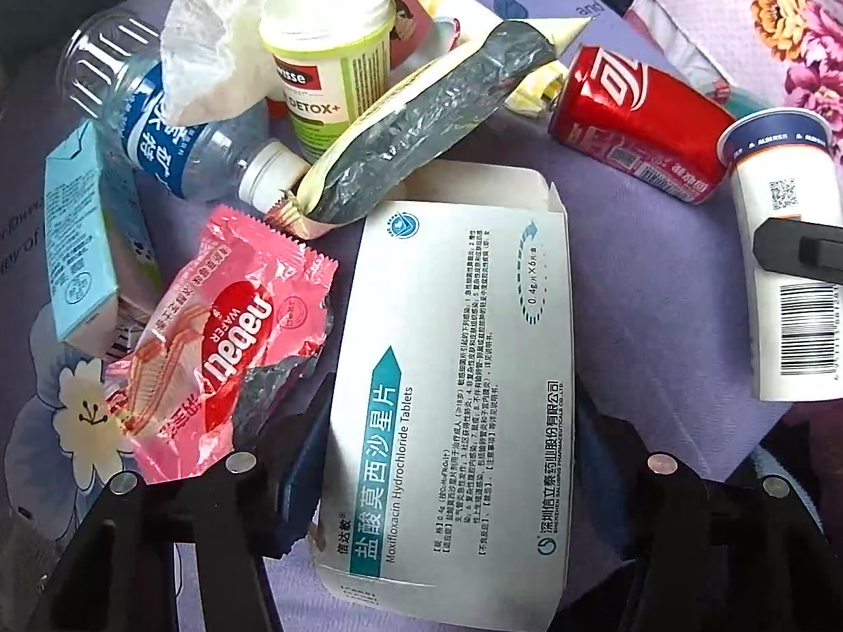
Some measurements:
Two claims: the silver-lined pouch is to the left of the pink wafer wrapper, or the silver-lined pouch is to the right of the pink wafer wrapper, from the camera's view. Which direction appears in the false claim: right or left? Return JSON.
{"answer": "left"}
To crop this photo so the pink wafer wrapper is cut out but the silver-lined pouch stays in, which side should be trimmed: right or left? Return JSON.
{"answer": "left"}
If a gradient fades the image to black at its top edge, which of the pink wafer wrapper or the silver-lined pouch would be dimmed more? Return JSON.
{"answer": "the silver-lined pouch"}
